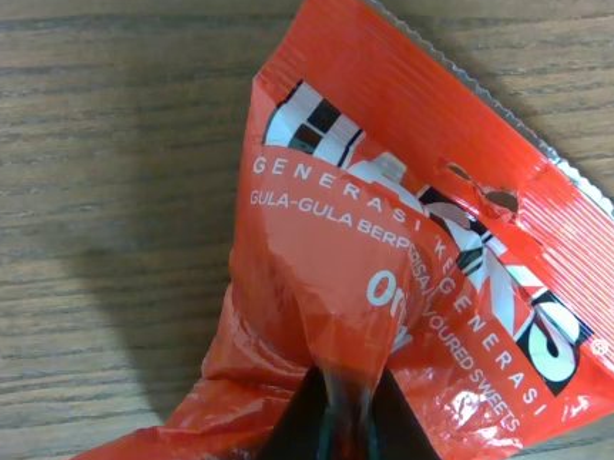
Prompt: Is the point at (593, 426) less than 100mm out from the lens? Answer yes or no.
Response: No.

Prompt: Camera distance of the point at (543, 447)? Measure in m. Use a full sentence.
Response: Measured from the camera, the point at (543, 447) is 0.127m away.

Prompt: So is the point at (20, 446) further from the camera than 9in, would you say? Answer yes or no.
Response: No.

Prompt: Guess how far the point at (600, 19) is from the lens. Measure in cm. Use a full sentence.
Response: The range from the camera to the point at (600, 19) is 11.7cm.

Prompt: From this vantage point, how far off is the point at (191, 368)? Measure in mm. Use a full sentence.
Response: In this image, the depth of the point at (191, 368) is roughly 128mm.

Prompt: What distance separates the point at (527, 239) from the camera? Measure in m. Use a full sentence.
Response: Relative to the camera, the point at (527, 239) sits at a depth of 0.116m.

